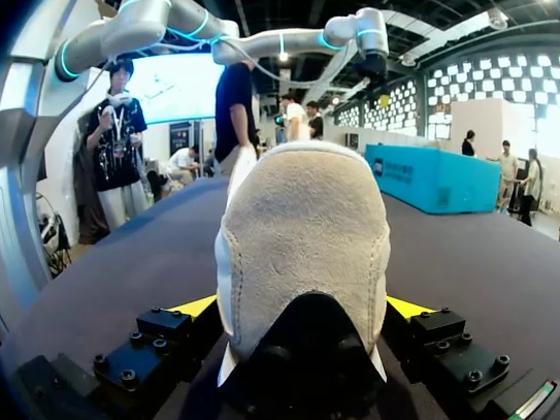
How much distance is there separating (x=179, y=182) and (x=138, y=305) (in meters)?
3.957

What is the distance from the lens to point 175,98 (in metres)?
1.575

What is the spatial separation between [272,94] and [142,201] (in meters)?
5.866

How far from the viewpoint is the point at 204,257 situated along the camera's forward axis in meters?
0.247

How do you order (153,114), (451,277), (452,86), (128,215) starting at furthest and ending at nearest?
(452,86) > (153,114) > (128,215) > (451,277)

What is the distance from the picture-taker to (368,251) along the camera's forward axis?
59 millimetres

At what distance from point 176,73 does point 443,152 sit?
2.054m

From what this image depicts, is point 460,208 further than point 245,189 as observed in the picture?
Yes

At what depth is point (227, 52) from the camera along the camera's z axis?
1.905 ft

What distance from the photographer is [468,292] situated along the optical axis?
0.143 meters

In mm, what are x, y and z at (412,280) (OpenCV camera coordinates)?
(133, 71, 182)

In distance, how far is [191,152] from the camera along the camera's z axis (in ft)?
12.300

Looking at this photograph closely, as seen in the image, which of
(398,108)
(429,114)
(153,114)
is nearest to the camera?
(153,114)

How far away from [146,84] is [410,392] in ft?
7.322

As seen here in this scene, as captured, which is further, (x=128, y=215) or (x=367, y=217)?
(x=128, y=215)

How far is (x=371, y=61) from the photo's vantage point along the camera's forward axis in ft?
1.718

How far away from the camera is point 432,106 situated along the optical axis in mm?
4214

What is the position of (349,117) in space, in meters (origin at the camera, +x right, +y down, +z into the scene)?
(2.059, -2.891, 6.009)

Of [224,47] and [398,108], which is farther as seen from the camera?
[398,108]

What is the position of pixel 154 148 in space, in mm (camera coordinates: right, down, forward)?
(-2494, -1227, 3637)

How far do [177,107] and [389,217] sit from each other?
6.212 feet

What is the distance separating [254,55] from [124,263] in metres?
0.745

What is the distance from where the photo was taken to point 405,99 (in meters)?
4.841
